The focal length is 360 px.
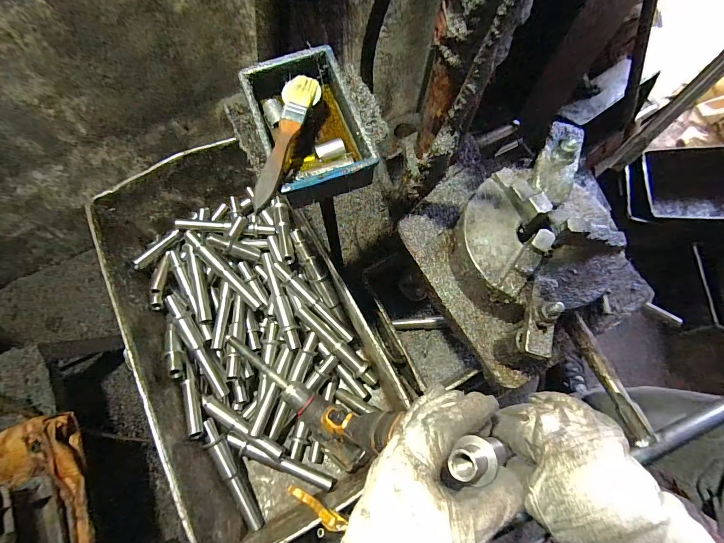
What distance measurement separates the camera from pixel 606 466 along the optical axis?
0.947 feet

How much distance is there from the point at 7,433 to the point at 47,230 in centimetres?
75.3

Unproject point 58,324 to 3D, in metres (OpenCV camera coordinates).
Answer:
(-1.086, 0.191, 1.278)

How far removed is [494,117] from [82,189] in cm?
125.4

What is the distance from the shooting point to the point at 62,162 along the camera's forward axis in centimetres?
99.6

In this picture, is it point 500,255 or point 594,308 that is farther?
point 594,308

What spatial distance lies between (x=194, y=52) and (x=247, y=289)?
0.710m

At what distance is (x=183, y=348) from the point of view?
594 mm

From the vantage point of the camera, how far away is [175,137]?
1098mm

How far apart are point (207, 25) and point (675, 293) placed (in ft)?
5.821

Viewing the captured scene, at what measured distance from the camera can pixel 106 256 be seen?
55.8 centimetres

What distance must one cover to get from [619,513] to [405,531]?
0.537ft

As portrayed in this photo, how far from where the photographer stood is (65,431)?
0.719 metres

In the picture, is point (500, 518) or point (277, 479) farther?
point (277, 479)

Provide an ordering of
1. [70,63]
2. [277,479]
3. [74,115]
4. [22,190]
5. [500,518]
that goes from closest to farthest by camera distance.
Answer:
[500,518], [277,479], [70,63], [74,115], [22,190]

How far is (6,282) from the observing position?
1267mm

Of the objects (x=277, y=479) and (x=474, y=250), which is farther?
(x=277, y=479)

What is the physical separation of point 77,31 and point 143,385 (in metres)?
0.789

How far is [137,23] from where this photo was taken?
80.5 centimetres

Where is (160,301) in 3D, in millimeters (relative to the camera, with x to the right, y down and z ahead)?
(-353, 54, 627)

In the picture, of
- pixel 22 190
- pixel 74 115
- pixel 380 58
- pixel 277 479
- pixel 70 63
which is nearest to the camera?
pixel 277 479

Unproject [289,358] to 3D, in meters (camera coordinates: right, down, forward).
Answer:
(-0.124, 0.148, 0.610)

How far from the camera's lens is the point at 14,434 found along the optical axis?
694mm
